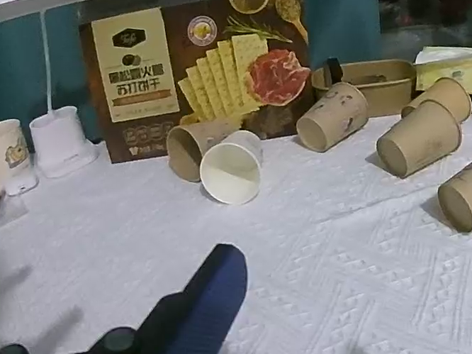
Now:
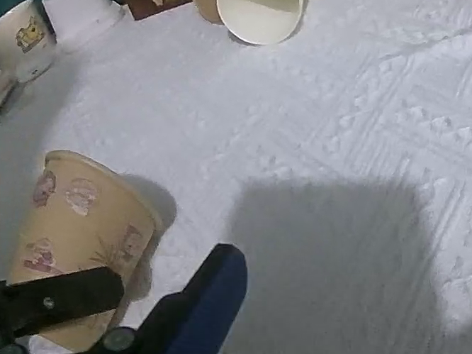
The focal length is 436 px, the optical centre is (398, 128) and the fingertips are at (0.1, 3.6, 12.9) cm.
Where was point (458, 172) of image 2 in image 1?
[370, 290]
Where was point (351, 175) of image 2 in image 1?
[306, 293]
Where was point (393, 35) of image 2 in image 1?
[325, 205]
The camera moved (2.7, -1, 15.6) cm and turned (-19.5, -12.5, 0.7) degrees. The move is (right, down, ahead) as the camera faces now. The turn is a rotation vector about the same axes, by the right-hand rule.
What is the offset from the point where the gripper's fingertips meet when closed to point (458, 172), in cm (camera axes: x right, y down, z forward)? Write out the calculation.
Match in image 1: (370, 290)
Lens distortion: too large to triangulate
Depth ≈ 21.3 cm
Right of the camera = (x - centre x) · depth / focal length = (458 - 398) · 21.3 / 436 = 2.9 cm
Down from the camera = (y - centre y) · depth / focal length = (172 - 128) · 21.3 / 436 = 2.1 cm
From the fingertips = (right, down, depth) - fingertips = (2.9, 2.1, 21.3) - (0.1, 3.6, 12.9) = (2.8, -1.5, 8.4) cm
Would closing now pinch that exact spot? no
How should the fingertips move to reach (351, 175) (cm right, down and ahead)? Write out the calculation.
Match in image 1: (306, 293)
Lens distortion: too large to triangulate
Depth ≈ 22.3 cm
Right of the camera = (x - centre x) · depth / focal length = (351 - 398) · 22.3 / 436 = -2.4 cm
Down from the camera = (y - centre y) · depth / focal length = (175 - 128) · 22.3 / 436 = 2.4 cm
From the fingertips = (right, down, depth) - fingertips = (-2.4, 2.4, 22.3) - (0.1, 3.6, 12.9) = (-2.5, -1.2, 9.4) cm
Would closing now pinch that exact spot? no
